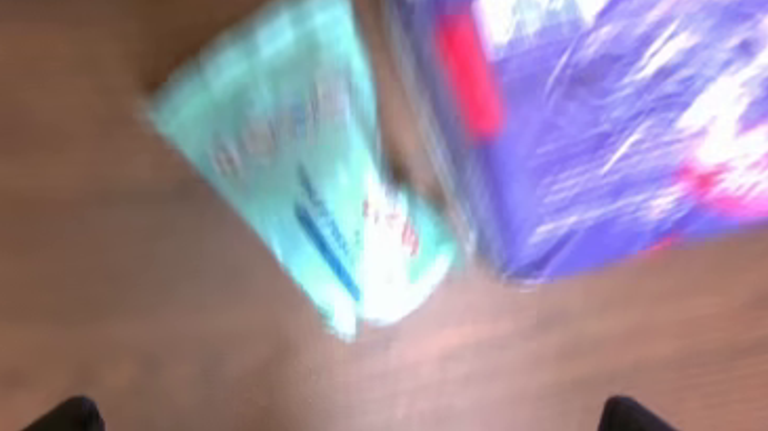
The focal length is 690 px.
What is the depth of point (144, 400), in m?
0.339
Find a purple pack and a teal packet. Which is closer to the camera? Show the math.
Purple pack: at (644, 32), depth: about 20.4 cm
Teal packet: at (266, 110), depth: about 25.6 cm
Depths: 20.4 < 25.6
Closer: purple pack
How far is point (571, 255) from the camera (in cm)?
24.1
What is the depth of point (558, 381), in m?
0.336
